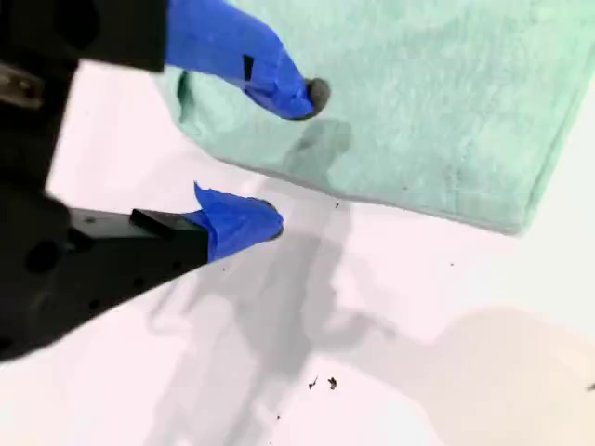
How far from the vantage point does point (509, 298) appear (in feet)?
0.252
